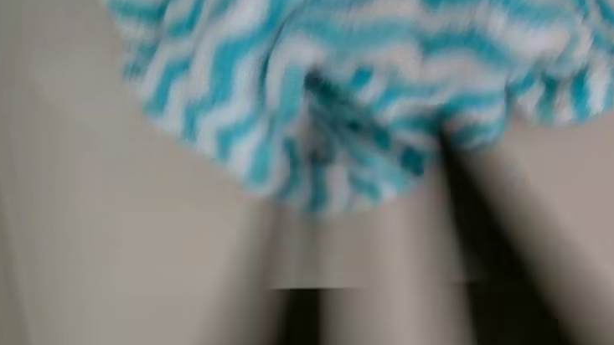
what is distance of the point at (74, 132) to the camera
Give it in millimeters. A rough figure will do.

287 mm

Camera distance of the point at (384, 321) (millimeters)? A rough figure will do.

299 mm

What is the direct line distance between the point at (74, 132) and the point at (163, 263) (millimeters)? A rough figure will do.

83 mm

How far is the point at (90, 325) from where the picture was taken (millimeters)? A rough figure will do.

308 mm

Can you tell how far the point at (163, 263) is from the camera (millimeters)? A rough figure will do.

300 mm

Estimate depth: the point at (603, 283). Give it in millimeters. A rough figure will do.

288 mm

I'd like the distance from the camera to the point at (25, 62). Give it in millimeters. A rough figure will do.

279 mm

